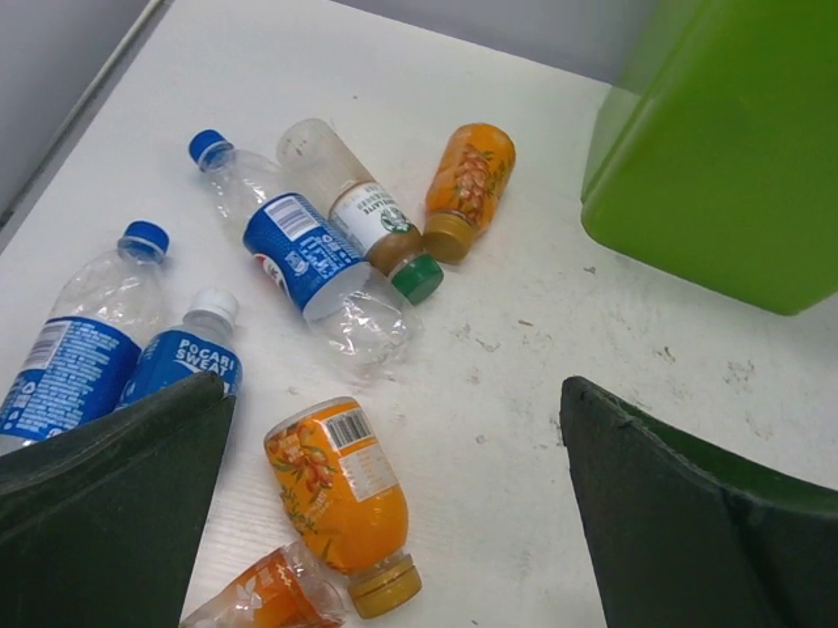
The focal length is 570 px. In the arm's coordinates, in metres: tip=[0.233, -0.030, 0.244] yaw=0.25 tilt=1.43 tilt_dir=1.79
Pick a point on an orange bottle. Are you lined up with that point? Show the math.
Orange bottle: pixel (342, 496)
Where the gripper would land if lowered vertically: (332, 525)
Offset right in the image ~ 0.004 m
Offset up in the image ~ 0.015 m
Image right, in the arm's axes = (cos(yaw), sin(yaw)) = (cos(0.25), sin(0.25)) = (0.969, 0.247)
Image up, in the arm's axes = (-sin(yaw), cos(yaw)) = (-0.247, 0.969)
Move = offset right * image right + offset up * image up = 0.004 * (0.969, 0.247) + 0.015 * (-0.247, 0.969) = (0.000, 0.016) m
Target = tip + move = (0.233, -0.030) + (0.000, 0.016) = (0.233, -0.014) m
Length of the move = sqrt(0.000**2 + 0.016**2) = 0.016 m
Lined up (within 0.02 m)? 0.016 < 0.02, so yes
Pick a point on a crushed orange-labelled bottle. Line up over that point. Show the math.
Crushed orange-labelled bottle: pixel (280, 595)
Where the gripper would land if lowered vertically: (332, 525)
Offset right in the image ~ -0.023 m
Offset up in the image ~ -0.037 m
Image right, in the arm's axes = (cos(yaw), sin(yaw)) = (cos(0.25), sin(0.25)) = (0.969, 0.247)
Image up, in the arm's axes = (-sin(yaw), cos(yaw)) = (-0.247, 0.969)
Move = offset right * image right + offset up * image up = -0.023 * (0.969, 0.247) + (-0.037) * (-0.247, 0.969) = (-0.013, -0.042) m
Target = tip + move = (0.233, -0.030) + (-0.013, -0.042) = (0.220, -0.072) m
Length of the move = sqrt((-0.013)**2 + (-0.042)**2) = 0.044 m
Lined up before moving (within 0.02 m)? 0.044 >= 0.02, so no
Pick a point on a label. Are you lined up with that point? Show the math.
Label: pixel (80, 363)
Where the gripper would land if lowered vertically: (332, 525)
Offset right in the image ~ -0.150 m
Offset up in the image ~ 0.081 m
Image right, in the arm's axes = (cos(yaw), sin(yaw)) = (cos(0.25), sin(0.25)) = (0.969, 0.247)
Image up, in the arm's axes = (-sin(yaw), cos(yaw)) = (-0.247, 0.969)
Move = offset right * image right + offset up * image up = -0.150 * (0.969, 0.247) + 0.081 * (-0.247, 0.969) = (-0.165, 0.041) m
Target = tip + move = (0.233, -0.030) + (-0.165, 0.041) = (0.068, 0.011) m
Length of the move = sqrt((-0.165)**2 + 0.041**2) = 0.170 m
Lined up (within 0.02 m)? 0.170 >= 0.02, so no
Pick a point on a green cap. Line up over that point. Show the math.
Green cap: pixel (419, 275)
Where the gripper would land if lowered vertically: (332, 525)
Offset right in the image ~ 0.050 m
Offset up in the image ~ 0.180 m
Image right, in the arm's axes = (cos(yaw), sin(yaw)) = (cos(0.25), sin(0.25)) = (0.969, 0.247)
Image up, in the arm's axes = (-sin(yaw), cos(yaw)) = (-0.247, 0.969)
Move = offset right * image right + offset up * image up = 0.050 * (0.969, 0.247) + 0.180 * (-0.247, 0.969) = (0.004, 0.187) m
Target = tip + move = (0.233, -0.030) + (0.004, 0.187) = (0.237, 0.157) m
Length of the move = sqrt(0.004**2 + 0.187**2) = 0.187 m
Lined up before moving (within 0.02 m)? 0.187 >= 0.02, so no
